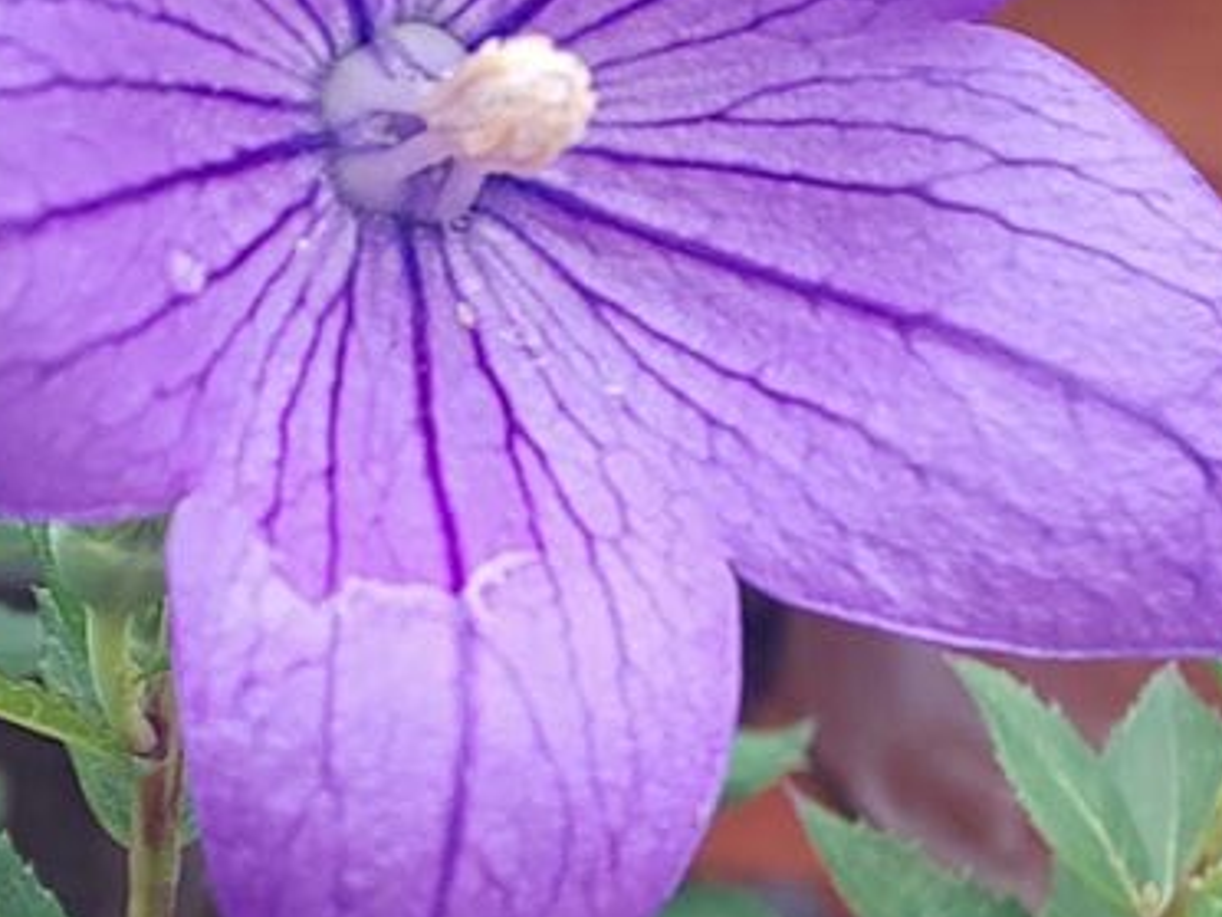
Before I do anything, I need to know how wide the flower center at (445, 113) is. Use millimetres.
about 7 mm

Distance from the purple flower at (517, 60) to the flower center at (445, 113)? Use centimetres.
about 0.3 cm

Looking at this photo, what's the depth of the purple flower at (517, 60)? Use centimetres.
about 14.9 cm

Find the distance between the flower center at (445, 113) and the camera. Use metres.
about 0.150 m

